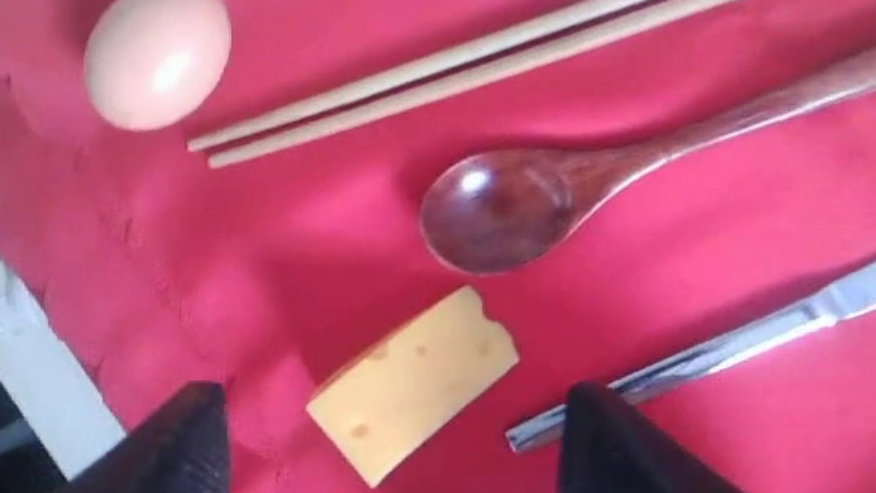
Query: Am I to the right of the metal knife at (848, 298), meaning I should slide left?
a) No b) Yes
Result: a
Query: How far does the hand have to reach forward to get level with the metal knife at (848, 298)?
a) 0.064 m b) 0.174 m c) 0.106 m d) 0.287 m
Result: c
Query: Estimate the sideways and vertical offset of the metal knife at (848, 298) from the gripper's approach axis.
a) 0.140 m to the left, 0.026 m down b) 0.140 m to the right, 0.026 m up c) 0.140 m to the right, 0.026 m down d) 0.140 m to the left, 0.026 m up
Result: c
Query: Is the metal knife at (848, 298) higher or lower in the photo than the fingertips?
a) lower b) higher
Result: b
